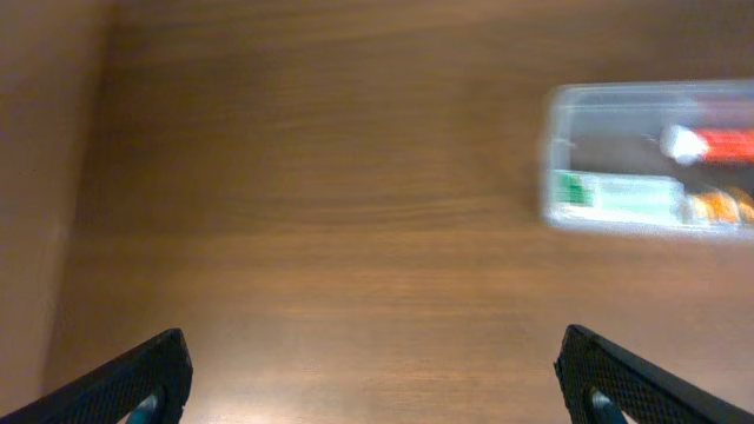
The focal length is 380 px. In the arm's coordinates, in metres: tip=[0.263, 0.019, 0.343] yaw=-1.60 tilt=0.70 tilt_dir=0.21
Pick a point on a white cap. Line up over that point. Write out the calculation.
White cap: at (685, 146)
Where the gripper would land: (436, 310)
Offset right in the image: about 0.261 m
Offset up in the image: about 0.169 m
Image right, in the arm's axes = (cos(yaw), sin(yaw)) = (cos(-1.60), sin(-1.60)) = (-0.029, -1.000)
Image up, in the arm's axes = (-sin(yaw), cos(yaw)) = (1.000, -0.029)
Move = offset right * image right + offset up * image up = 0.261 * (-0.029, -1.000) + 0.169 * (1.000, -0.029) = (0.161, -0.266) m
New position = tip + move = (0.263, 0.019) + (0.161, -0.266) = (0.424, -0.247) m
Distance to move = sqrt(0.161^2 + (-0.266)^2) = 0.311 m
Lined up already (within 0.02 m)? 0.311 >= 0.02, so no
